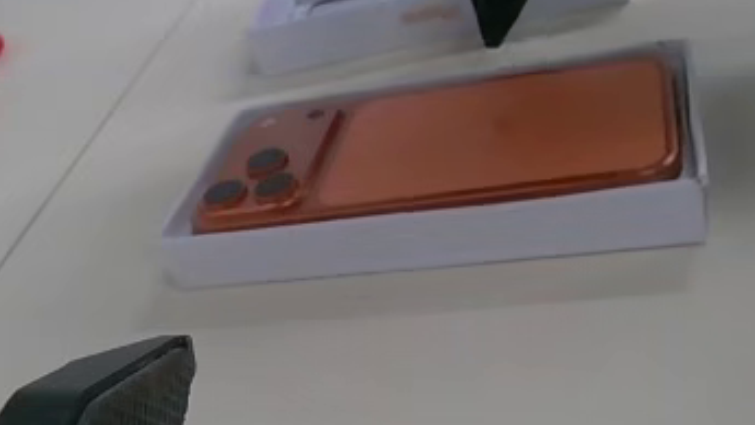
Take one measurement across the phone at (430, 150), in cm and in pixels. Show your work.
True size ≈ 15.4 cm
Endpoints: (208, 184), (678, 113)
Size in the image = √((678 - 208)² + (184 - 113)²) = 475 px
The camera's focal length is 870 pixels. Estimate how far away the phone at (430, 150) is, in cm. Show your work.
Distance = focal length · true size / size in the image = 870 · 15.4 / 475 = 28.2 cm
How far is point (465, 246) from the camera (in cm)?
26.0
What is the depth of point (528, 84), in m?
0.298
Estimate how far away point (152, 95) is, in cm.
44.7
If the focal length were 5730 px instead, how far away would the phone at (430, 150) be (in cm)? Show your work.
Distance = focal length · true size / size in the image = 5730 · 15.4 / 475 = 185.8 cm
